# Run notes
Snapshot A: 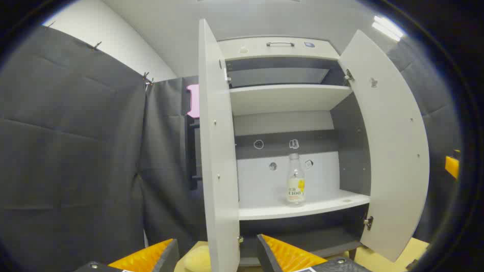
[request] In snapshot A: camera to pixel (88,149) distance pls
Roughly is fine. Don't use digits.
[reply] Fifty-six centimetres.
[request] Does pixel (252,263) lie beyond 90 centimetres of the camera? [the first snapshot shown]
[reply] No.
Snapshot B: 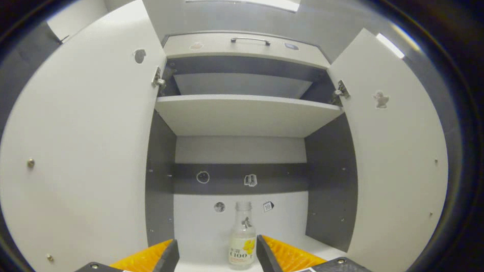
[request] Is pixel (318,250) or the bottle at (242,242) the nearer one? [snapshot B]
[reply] The bottle at (242,242).
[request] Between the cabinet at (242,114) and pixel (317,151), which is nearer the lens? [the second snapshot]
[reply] The cabinet at (242,114).
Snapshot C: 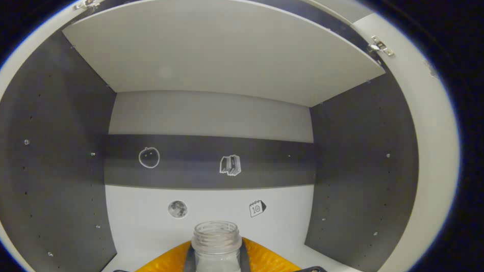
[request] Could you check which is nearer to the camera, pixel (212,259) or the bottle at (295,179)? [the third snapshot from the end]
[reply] Pixel (212,259).
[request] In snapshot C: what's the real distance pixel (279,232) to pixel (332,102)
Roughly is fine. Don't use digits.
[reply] Thirty-nine centimetres.
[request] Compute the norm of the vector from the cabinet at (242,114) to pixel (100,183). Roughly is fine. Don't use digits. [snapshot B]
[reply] Thirty-seven centimetres.
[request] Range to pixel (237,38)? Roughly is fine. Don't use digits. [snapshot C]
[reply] Nineteen centimetres.
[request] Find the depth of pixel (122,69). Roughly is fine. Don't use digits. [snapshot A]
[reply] Ninety-five centimetres.
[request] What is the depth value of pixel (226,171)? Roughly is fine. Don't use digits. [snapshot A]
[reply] Thirty centimetres.
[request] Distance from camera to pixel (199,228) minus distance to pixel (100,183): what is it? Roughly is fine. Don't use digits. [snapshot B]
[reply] Thirty-two centimetres.
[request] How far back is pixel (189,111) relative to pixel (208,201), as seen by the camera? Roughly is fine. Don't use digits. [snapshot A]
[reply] Eighty-seven centimetres.
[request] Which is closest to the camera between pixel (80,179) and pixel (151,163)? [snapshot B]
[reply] Pixel (80,179).
